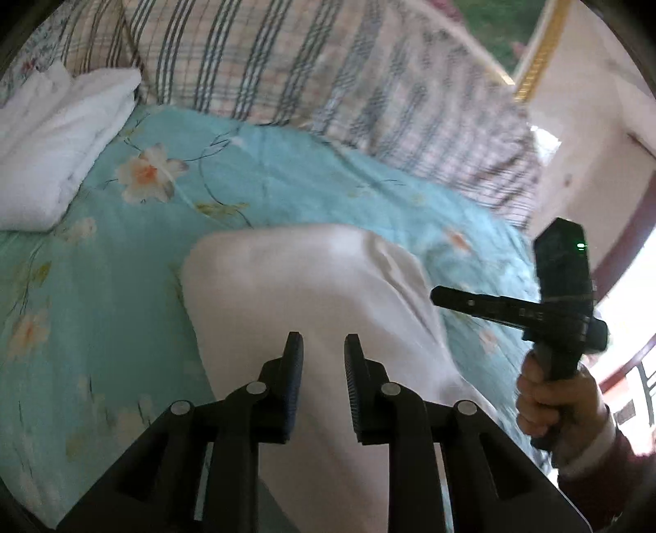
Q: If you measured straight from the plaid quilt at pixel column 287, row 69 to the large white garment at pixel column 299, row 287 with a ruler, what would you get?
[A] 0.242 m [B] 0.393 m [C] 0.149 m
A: [B]
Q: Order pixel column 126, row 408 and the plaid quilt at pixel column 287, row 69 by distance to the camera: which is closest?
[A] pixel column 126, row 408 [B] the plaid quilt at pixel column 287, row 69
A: [A]
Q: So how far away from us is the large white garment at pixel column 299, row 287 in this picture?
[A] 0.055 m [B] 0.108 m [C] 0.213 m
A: [C]
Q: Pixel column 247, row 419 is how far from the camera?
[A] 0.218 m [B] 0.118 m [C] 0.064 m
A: [C]
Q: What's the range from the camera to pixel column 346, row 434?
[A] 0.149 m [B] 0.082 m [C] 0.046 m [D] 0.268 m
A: [A]
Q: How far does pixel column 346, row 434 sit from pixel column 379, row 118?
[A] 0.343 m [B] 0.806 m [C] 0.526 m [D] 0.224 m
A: [C]
